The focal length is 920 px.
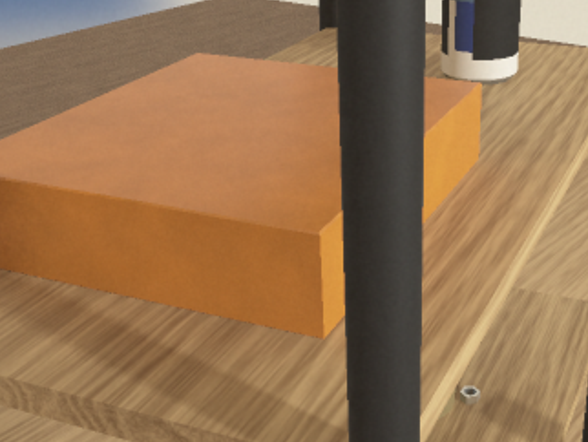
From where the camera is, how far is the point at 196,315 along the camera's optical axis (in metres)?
0.357

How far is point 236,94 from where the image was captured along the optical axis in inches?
18.44

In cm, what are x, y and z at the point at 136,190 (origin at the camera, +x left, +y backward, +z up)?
(6.0, -35.8, 1.1)

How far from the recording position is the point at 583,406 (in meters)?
1.024

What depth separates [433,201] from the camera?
0.428 metres

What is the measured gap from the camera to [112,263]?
0.368 m

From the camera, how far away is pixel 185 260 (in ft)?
1.147

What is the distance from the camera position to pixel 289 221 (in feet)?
1.070

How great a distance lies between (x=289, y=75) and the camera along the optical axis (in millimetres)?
495

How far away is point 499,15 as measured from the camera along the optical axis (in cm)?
59.3
